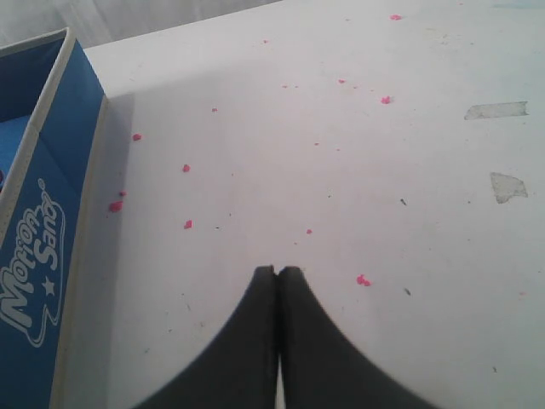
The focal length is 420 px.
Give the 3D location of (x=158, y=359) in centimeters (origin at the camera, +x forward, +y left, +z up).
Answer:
(23.2, 6.2, -9.5)

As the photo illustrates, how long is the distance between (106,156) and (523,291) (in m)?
0.348

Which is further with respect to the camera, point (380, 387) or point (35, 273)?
point (35, 273)

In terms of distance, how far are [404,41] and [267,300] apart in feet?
1.460

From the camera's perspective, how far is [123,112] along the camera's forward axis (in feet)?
1.511

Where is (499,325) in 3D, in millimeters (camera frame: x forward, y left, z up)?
(218, -118, -72)

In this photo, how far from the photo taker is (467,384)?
7.84 inches

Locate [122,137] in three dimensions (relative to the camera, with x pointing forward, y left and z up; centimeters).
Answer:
(42.1, 14.9, 4.8)

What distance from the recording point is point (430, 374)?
20.5cm

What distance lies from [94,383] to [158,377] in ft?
0.115

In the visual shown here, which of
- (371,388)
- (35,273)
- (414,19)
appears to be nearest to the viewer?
(371,388)

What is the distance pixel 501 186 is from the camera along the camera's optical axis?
0.292m

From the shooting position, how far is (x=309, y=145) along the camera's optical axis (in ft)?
1.187

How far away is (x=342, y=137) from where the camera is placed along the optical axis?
1.189 feet

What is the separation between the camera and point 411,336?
8.69 inches

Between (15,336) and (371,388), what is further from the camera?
(15,336)

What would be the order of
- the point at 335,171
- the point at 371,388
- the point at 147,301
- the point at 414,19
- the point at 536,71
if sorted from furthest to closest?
the point at 414,19 > the point at 536,71 > the point at 335,171 > the point at 147,301 > the point at 371,388

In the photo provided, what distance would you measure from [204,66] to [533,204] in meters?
0.386

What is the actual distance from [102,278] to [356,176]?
0.195 metres

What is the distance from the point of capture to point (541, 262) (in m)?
0.243

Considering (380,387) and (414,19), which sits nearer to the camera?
(380,387)

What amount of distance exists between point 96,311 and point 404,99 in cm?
30.8

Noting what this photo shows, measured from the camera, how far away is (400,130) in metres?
0.356
